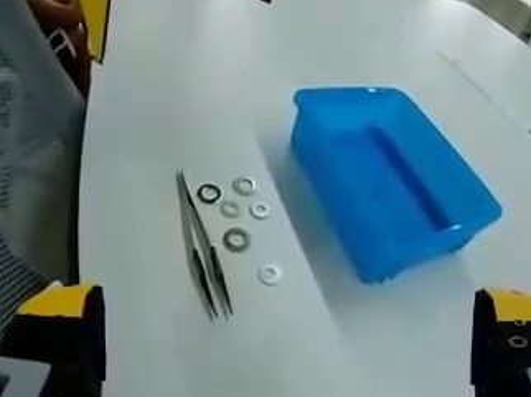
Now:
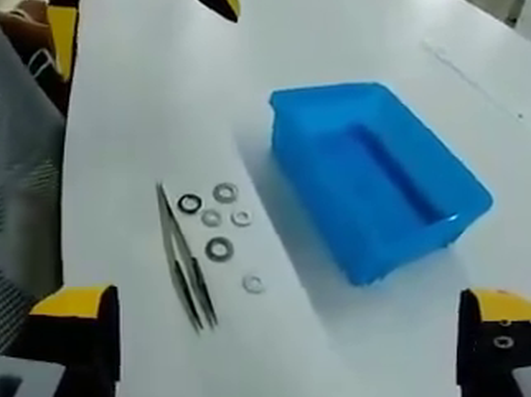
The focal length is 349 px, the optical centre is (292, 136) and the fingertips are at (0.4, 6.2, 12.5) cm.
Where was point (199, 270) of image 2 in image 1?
[216, 260]
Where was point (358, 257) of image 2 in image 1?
[370, 256]
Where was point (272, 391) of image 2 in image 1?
[282, 381]
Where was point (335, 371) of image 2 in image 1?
[343, 365]
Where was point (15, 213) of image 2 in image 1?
[21, 190]
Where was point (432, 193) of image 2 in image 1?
[443, 200]
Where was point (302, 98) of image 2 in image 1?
[324, 97]
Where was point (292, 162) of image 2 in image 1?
[311, 159]
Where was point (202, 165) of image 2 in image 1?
[222, 157]
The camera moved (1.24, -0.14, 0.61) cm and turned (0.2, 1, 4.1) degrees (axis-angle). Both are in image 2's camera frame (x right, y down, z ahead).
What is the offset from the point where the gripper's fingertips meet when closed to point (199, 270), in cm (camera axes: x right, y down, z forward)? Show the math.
Match in image 1: (216, 260)
Lens distortion: too large to triangulate
Estimated depth ≈ 20.6 cm
Right of the camera ≈ -6.0 cm
Down from the camera ≈ 8.6 cm
From the fingertips = (right, down, depth) − fingertips = (-6.0, 8.6, 20.6) − (0.4, 6.2, 12.5) = (-6.4, 2.4, 8.1) cm
Between the fingers? no
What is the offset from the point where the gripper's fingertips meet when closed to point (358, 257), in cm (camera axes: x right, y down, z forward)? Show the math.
Match in image 1: (370, 256)
Lens distortion: too large to triangulate
Estimated depth ≈ 20.7 cm
Right of the camera ≈ 4.1 cm
Down from the camera ≈ 7.6 cm
From the fingertips = (right, down, depth) − fingertips = (4.1, 7.6, 20.7) − (0.4, 6.2, 12.5) = (3.7, 1.4, 8.2) cm
Between the fingers? no
